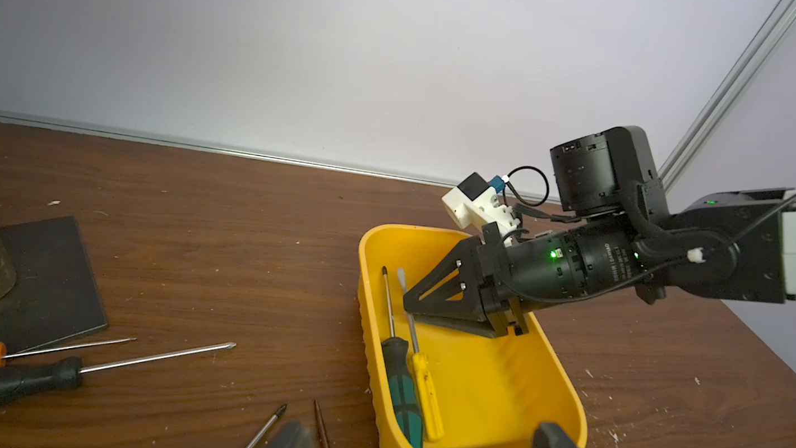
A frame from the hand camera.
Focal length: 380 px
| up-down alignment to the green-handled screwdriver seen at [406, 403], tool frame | 7 inches down |
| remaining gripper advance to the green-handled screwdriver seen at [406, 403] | 5 inches |
